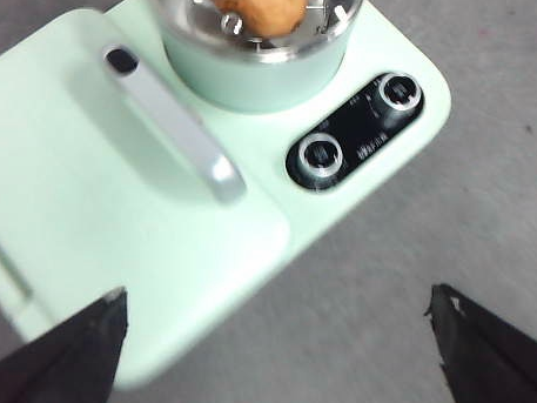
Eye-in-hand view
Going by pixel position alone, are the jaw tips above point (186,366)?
yes
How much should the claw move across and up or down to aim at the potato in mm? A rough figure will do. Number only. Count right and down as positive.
[-8, -54]
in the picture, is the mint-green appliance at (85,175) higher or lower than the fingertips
higher
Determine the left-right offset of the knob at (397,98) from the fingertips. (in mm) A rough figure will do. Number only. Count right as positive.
+92
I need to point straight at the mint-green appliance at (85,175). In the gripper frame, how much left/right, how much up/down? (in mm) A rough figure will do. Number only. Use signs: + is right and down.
[-138, +60]
